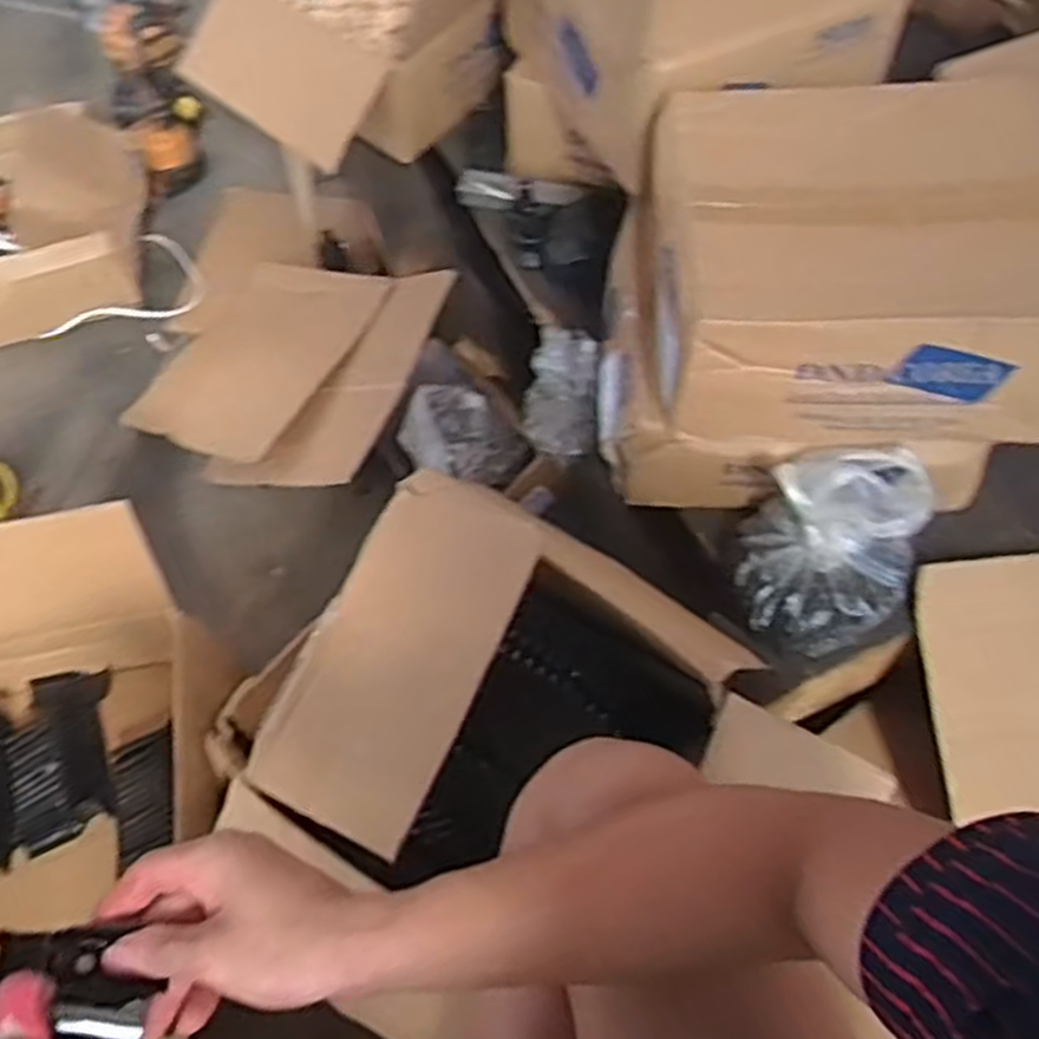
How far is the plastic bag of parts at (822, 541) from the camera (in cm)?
76.3
